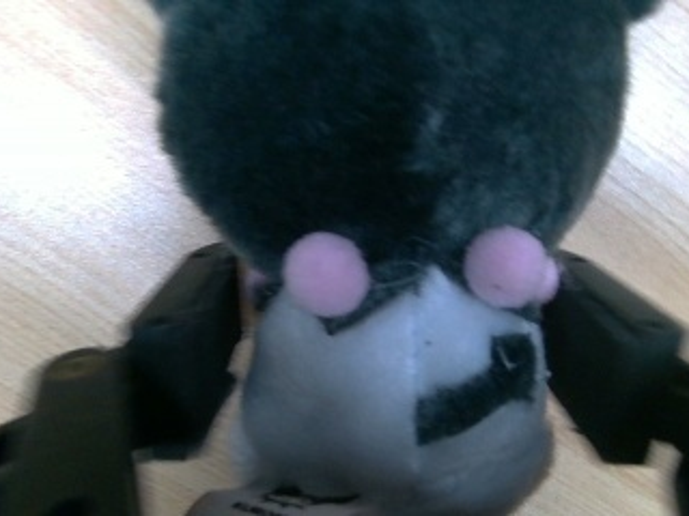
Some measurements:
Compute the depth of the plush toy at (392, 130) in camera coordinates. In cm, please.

5.8 cm

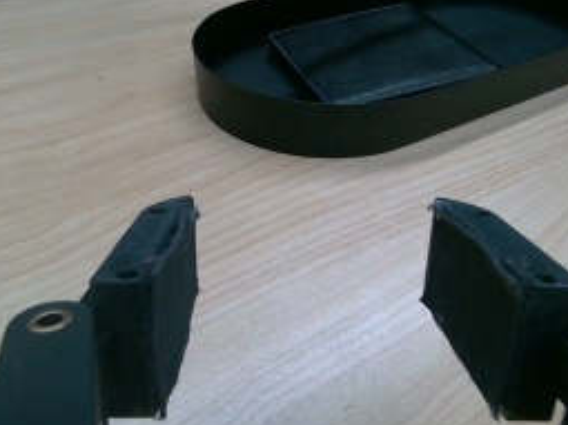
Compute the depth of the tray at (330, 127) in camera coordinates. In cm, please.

23.1 cm

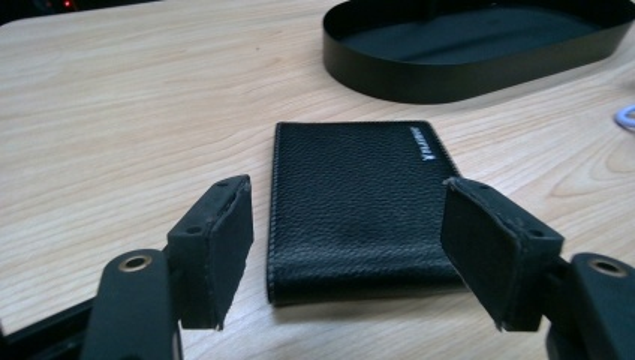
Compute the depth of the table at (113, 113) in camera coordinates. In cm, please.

23.3 cm

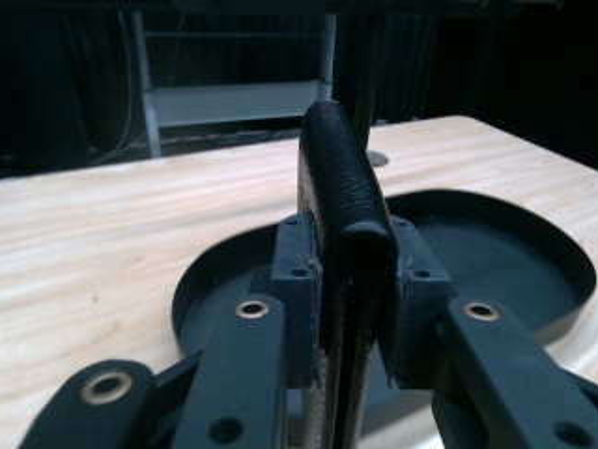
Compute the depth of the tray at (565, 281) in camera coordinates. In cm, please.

30.4 cm

